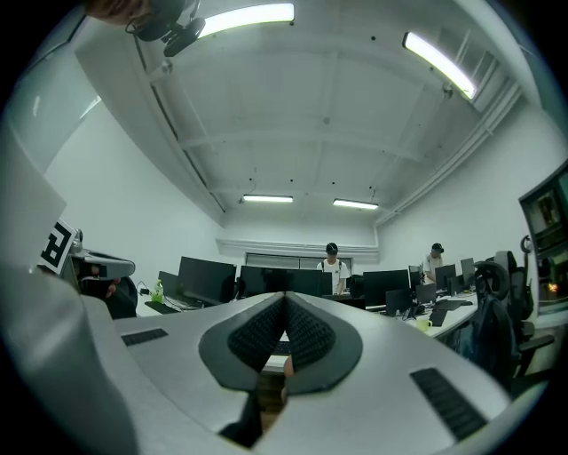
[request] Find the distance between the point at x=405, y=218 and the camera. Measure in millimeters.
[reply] 2944 mm
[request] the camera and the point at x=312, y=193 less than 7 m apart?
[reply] Yes
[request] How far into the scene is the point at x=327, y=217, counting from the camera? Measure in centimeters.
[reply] 433.0 cm
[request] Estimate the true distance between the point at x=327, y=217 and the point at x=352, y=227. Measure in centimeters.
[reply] 93.1 cm
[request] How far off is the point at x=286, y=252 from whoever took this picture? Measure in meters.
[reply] 4.125 m
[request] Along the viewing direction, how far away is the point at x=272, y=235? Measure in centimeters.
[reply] 422.8 cm
